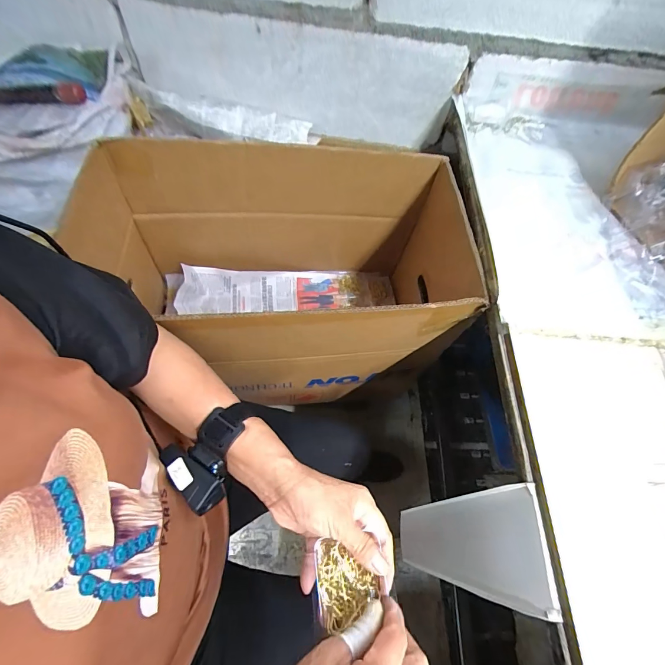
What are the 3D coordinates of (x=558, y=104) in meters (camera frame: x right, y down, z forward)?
(0.431, -0.434, 0.665)

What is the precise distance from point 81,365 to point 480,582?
1.424 ft

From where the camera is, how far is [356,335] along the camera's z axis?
1.732 feet

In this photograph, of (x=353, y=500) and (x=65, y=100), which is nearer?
(x=353, y=500)

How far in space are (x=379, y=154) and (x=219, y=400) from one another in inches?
19.18

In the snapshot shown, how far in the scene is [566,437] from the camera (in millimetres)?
408

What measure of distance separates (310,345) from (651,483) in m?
0.442

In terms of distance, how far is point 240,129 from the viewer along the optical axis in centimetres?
66.0

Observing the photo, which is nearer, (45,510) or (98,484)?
(45,510)

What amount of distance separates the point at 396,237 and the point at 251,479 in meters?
0.638

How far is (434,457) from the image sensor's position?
1.087 meters

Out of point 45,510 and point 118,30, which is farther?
point 118,30

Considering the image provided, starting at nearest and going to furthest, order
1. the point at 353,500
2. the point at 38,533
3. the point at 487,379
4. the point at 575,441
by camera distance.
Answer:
1. the point at 38,533
2. the point at 353,500
3. the point at 575,441
4. the point at 487,379

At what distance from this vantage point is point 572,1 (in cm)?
54.2

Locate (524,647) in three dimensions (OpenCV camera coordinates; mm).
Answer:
(399, 655, 726)

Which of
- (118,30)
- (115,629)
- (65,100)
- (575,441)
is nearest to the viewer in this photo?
(115,629)

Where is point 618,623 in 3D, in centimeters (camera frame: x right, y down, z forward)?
(27.0, 27.5, 33.0)

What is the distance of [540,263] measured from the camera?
513mm

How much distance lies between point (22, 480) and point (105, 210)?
570 millimetres

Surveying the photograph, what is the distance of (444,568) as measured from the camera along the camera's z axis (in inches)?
15.70

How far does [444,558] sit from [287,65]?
2.589 ft

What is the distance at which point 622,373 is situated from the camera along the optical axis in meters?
0.448

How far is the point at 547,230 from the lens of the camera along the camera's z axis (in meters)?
0.546
